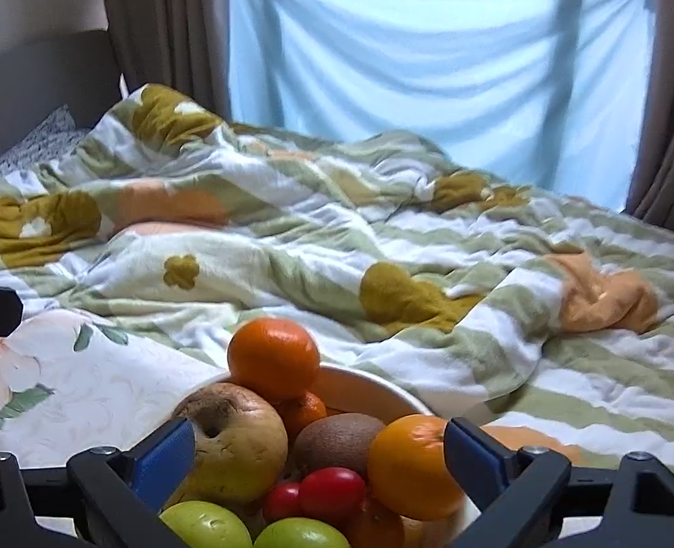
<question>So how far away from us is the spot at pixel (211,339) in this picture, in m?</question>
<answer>It's roughly 0.66 metres from the lens.</answer>
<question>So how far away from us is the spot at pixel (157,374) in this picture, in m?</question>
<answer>It's roughly 0.36 metres from the lens.</answer>
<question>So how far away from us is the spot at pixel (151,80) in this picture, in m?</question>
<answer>It's roughly 1.45 metres from the lens.</answer>
